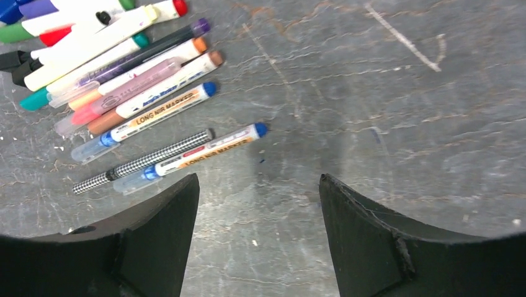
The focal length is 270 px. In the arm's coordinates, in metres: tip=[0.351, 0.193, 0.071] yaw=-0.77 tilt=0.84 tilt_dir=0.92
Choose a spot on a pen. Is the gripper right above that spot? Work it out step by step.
Pen: at (148, 176)
Going straight down, the gripper lands at: (270, 166)
Offset right in the image ≈ -0.098 m
Offset up in the image ≈ -0.008 m
Image right, in the arm's axes = (cos(yaw), sin(yaw)) = (cos(-0.77), sin(-0.77)) = (0.718, -0.696)
Image up, in the arm's axes = (-sin(yaw), cos(yaw)) = (0.696, 0.718)
Move = offset right × image right + offset up × image up = -0.098 × (0.718, -0.696) + (-0.008) × (0.696, 0.718) = (-0.076, 0.062) m
New position = tip + move = (0.351, 0.193) + (-0.076, 0.062) = (0.275, 0.255) m
Length of the move = √((-0.076)² + 0.062²) = 0.098 m
Lined up (within 0.02 m)? 0.098 ≥ 0.02, so no
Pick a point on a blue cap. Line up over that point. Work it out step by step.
Blue cap: at (35, 101)
Going straight down, the gripper lands at: (270, 166)
Offset right in the image ≈ -0.196 m
Offset up in the image ≈ 0.053 m
Image right, in the arm's axes = (cos(yaw), sin(yaw)) = (cos(-0.77), sin(-0.77)) = (0.718, -0.696)
Image up, in the arm's axes = (-sin(yaw), cos(yaw)) = (0.696, 0.718)
Move = offset right × image right + offset up × image up = -0.196 × (0.718, -0.696) + 0.053 × (0.696, 0.718) = (-0.104, 0.174) m
New position = tip + move = (0.351, 0.193) + (-0.104, 0.174) = (0.247, 0.367) m
Length of the move = √((-0.104)² + 0.174²) = 0.203 m
Lined up to begin with (within 0.02 m)? 0.203 ≥ 0.02, so no
